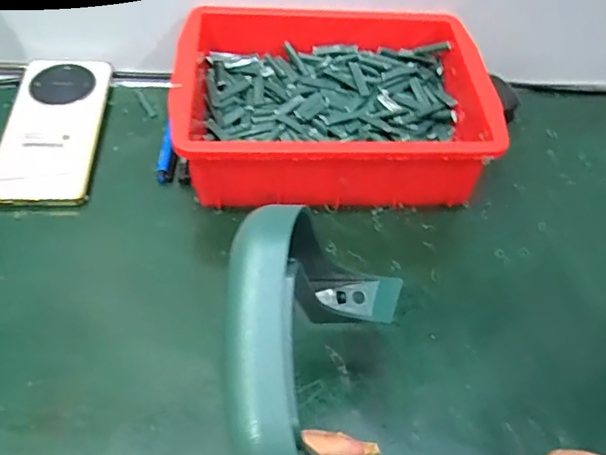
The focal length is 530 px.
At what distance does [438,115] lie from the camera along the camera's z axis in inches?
18.45

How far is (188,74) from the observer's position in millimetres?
418

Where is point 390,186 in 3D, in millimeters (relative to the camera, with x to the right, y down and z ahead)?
(71, -33, 427)

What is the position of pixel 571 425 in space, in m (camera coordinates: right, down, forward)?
(0.171, 0.126, 0.332)

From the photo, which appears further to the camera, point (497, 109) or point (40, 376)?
point (497, 109)

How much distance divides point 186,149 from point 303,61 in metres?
0.176

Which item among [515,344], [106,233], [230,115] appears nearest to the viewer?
[515,344]

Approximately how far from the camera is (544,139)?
492mm

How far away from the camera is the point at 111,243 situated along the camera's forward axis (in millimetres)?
405

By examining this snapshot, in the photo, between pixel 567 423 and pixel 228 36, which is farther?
pixel 228 36

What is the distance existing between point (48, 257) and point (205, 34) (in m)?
0.243

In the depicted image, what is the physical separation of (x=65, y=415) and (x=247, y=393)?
0.215 metres

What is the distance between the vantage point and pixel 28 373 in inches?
13.27

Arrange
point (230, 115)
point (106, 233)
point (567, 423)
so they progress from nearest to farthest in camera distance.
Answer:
point (567, 423) < point (106, 233) < point (230, 115)

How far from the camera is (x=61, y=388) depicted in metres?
0.333

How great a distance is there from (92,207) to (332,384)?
9.15 inches

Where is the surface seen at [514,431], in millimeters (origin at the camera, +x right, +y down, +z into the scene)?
(134, 130, 332)

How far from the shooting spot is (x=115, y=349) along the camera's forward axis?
0.352 metres

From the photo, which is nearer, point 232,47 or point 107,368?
point 107,368

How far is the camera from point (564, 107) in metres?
0.520

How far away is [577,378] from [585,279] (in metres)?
0.090

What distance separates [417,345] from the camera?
0.364 metres

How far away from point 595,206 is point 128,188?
0.396m
